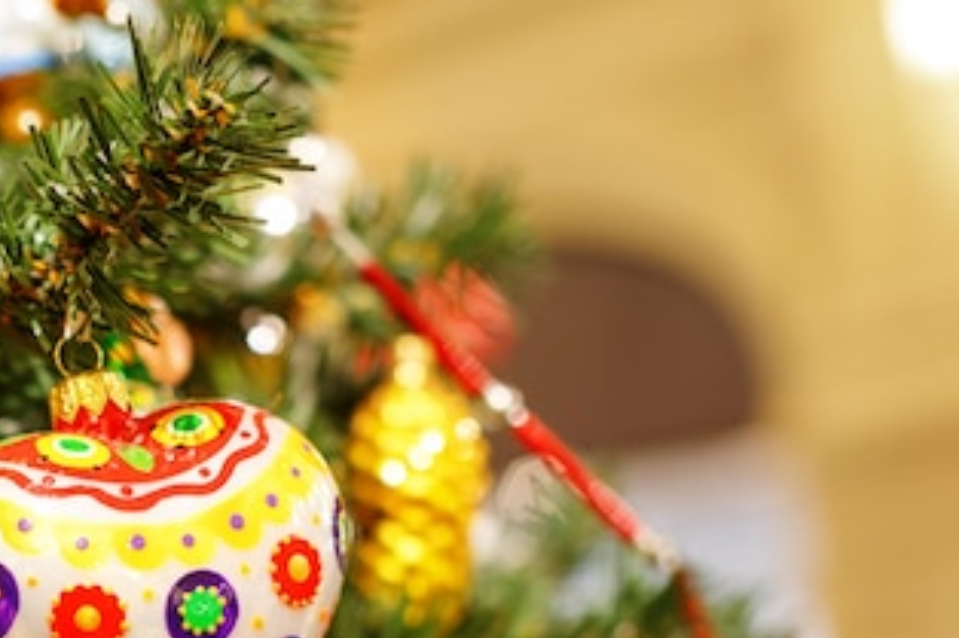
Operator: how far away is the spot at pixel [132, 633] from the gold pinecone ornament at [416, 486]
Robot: 19.9 cm
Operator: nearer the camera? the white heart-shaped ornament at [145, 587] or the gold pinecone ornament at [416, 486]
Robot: the white heart-shaped ornament
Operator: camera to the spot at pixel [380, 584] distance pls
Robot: 75.1 cm
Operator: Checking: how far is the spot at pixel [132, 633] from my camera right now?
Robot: 56.3 cm
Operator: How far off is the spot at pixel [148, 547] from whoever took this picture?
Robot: 56.3 cm
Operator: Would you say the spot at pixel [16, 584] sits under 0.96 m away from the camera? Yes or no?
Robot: yes
